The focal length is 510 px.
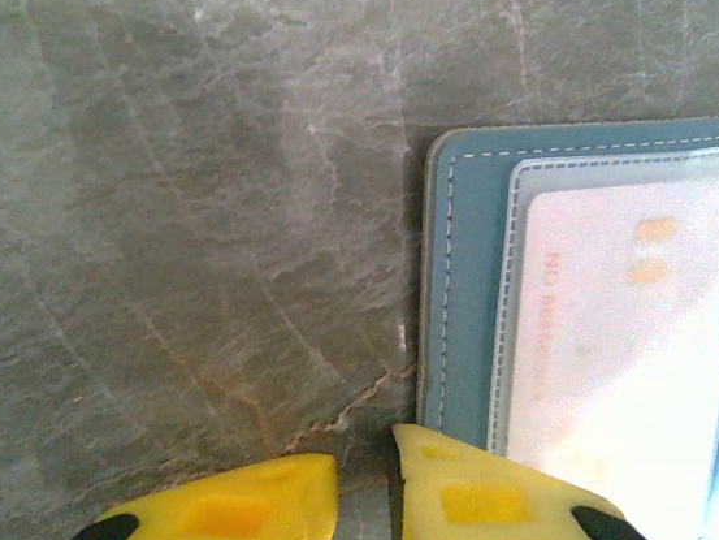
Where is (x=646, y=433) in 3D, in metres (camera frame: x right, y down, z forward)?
(0.059, 0.034, 0.107)

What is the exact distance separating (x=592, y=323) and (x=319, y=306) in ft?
0.164

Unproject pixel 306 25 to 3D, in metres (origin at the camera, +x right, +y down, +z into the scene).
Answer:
(-0.007, -0.033, 0.069)

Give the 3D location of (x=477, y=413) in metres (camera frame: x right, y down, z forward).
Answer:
(0.021, 0.026, 0.093)

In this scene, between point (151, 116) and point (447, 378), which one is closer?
point (151, 116)

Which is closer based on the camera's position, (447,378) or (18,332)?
(18,332)

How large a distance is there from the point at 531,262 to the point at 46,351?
75 mm

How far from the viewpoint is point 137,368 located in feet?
0.246

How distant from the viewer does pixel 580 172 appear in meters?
0.085

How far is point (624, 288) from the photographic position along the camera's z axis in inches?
3.67

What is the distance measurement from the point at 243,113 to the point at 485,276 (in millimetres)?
46

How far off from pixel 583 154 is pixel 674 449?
0.232 feet

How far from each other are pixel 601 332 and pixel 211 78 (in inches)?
3.11

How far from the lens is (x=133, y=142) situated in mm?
66

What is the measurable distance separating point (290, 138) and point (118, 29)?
0.083 feet

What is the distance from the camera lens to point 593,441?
0.334ft

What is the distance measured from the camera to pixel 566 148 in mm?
83

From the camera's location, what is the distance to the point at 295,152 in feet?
0.241

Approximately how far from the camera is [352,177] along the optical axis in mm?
77

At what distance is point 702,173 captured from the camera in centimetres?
9.4

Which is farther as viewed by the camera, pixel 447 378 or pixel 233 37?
pixel 447 378
